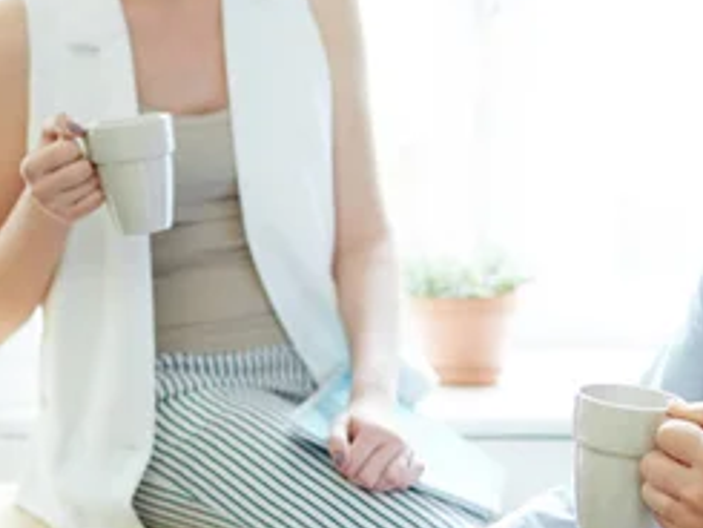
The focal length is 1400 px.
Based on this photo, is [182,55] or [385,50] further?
[385,50]

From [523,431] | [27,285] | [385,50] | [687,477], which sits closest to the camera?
[687,477]

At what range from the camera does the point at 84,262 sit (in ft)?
5.67

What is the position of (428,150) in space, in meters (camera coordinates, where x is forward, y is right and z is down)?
(2.83, 0.16, -0.23)

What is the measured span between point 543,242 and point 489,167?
196mm

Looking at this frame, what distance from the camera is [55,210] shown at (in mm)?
1507

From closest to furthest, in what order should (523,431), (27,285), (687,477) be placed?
(687,477) → (27,285) → (523,431)

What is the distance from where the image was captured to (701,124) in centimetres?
286

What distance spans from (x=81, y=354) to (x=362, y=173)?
44 centimetres

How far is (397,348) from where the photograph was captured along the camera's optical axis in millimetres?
1808

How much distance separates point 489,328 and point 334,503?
3.42 ft

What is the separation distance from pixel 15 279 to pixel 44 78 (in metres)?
0.25

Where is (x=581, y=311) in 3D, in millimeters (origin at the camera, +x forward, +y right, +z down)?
(2869, 472, 97)

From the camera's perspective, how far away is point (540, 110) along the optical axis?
2.85 metres

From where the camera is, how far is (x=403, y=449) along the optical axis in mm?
1600

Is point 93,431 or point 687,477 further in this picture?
point 93,431

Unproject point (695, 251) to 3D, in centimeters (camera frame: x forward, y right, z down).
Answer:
(289, 72, -3)

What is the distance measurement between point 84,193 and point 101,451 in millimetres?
329

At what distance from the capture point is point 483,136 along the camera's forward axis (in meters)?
2.83

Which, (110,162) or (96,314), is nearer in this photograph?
(110,162)

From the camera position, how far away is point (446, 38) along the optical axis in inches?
111

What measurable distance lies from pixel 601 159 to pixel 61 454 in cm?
152

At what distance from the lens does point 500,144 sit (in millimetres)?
2837
